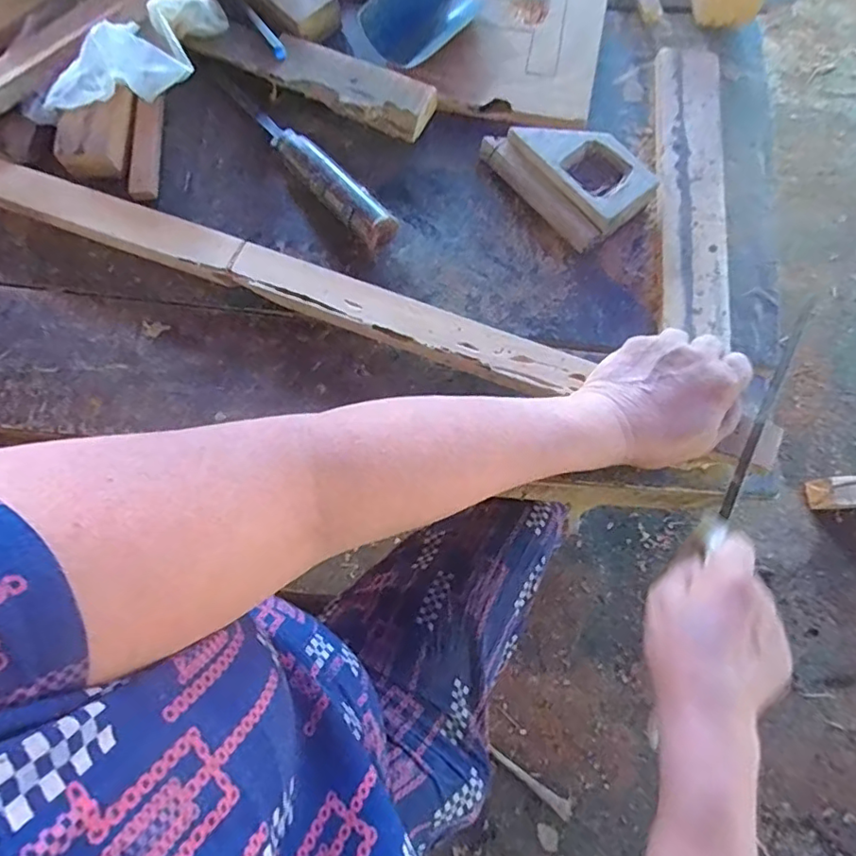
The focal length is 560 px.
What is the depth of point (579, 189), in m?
0.433
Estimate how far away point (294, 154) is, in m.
0.450
